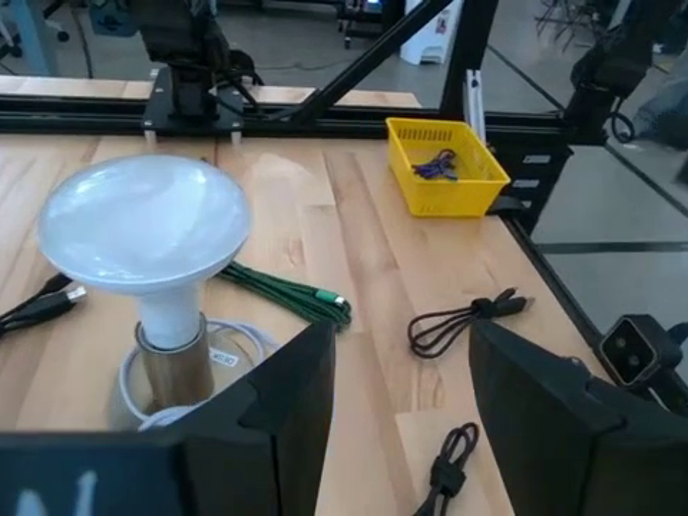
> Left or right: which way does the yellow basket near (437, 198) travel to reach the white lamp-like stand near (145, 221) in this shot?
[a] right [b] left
b
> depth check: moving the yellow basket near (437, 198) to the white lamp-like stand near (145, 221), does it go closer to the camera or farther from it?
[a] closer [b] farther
a
